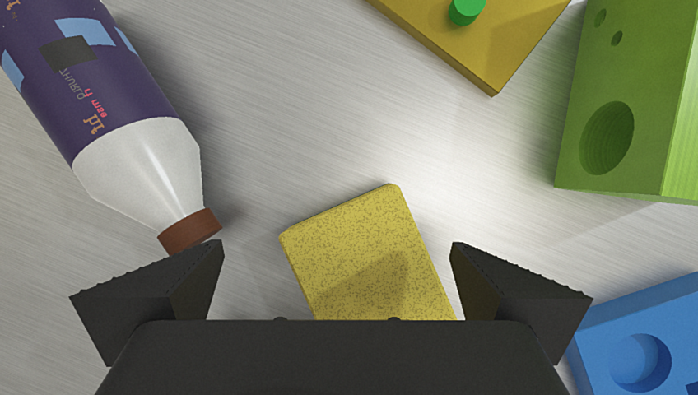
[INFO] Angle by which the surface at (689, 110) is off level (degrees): 0
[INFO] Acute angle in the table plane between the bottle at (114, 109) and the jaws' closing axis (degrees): 56
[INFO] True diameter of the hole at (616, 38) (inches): 0.3
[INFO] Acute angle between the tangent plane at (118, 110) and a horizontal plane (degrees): 35
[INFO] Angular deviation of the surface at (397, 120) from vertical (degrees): 90
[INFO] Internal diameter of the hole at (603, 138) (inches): 1.4
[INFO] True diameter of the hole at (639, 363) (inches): 1.4
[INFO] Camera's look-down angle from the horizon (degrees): 86
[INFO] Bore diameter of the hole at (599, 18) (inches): 0.4
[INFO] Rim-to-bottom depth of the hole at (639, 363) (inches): 0.3
